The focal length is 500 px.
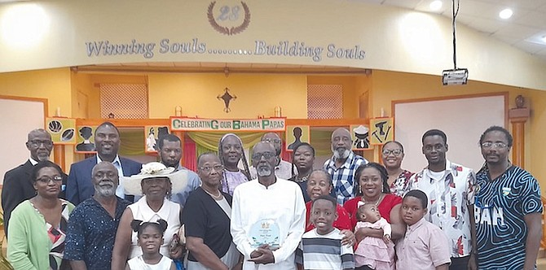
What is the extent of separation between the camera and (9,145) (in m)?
7.32

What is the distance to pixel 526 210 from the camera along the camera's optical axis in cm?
282

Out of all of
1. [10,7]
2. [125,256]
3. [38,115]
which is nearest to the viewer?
[125,256]

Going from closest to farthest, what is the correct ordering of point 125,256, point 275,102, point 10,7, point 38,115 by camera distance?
point 125,256
point 10,7
point 38,115
point 275,102

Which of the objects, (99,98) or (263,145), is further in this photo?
(99,98)

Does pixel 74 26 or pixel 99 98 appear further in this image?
pixel 99 98

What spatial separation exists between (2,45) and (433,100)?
619cm

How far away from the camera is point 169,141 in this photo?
10.7ft

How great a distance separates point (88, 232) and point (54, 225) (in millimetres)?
292

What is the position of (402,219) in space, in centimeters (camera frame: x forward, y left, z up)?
(285, -74, -48)

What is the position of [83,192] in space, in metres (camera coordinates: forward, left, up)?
(3.12, 1.18, -0.36)

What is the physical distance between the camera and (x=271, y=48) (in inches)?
233

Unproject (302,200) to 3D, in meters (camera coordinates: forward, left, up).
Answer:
(2.75, -0.16, -0.36)

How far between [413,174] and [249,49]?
3132 millimetres

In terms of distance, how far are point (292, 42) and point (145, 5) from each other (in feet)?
5.77

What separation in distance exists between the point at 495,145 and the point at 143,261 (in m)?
2.07

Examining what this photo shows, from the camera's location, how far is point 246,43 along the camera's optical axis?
19.3 ft

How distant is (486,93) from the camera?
7711mm

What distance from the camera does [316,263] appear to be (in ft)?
8.65

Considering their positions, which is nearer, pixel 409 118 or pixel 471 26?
pixel 471 26

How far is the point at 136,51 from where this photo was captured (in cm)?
576

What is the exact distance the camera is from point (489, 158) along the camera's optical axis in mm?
2938

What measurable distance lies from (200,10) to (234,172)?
314cm
